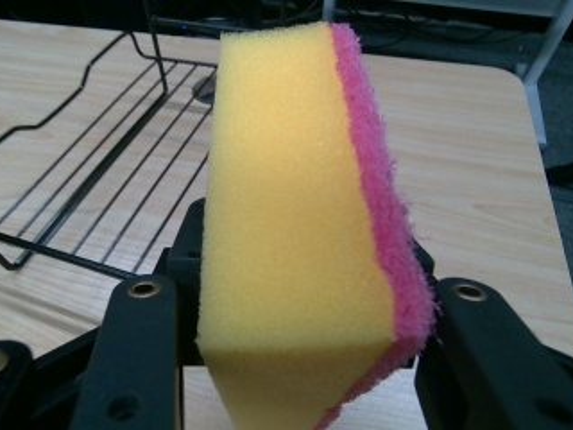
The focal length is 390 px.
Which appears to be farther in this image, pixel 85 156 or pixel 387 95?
pixel 387 95

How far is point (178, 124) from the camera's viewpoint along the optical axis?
1.016 ft

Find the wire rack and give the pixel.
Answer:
[79, 169]

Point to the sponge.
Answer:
(301,223)

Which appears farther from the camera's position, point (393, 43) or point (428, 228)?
point (393, 43)

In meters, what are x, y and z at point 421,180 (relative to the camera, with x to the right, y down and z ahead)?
(0.090, -0.024, 0.271)

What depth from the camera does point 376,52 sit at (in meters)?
1.655

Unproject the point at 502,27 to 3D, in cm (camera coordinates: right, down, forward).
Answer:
(91.5, -79.9, 173.7)

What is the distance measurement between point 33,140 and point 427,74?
1.115ft

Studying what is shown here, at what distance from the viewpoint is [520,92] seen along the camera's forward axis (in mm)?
338

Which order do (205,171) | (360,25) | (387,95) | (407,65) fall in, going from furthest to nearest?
(360,25) → (407,65) → (387,95) → (205,171)

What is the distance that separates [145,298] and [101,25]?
155.7 cm

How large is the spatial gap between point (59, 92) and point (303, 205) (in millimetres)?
377

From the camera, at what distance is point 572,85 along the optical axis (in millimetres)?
1530

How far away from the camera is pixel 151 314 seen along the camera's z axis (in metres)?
0.065

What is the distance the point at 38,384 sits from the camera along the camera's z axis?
5.9 cm

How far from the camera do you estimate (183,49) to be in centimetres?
38.7

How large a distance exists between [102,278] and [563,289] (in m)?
0.252

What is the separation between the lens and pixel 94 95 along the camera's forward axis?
0.335 metres
